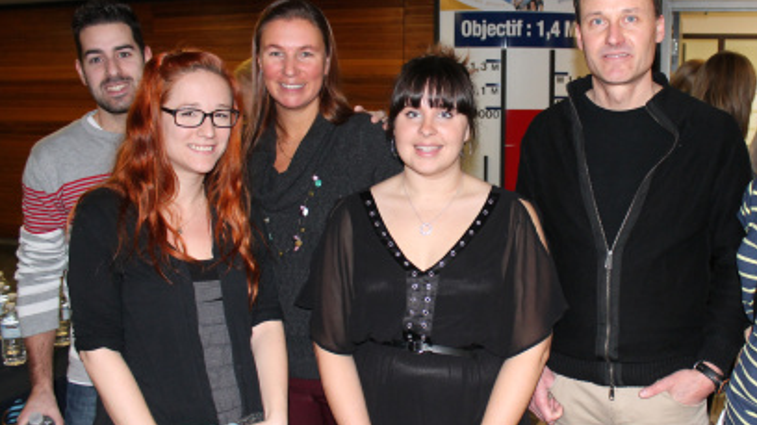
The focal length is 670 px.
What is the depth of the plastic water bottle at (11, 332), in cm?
236.7
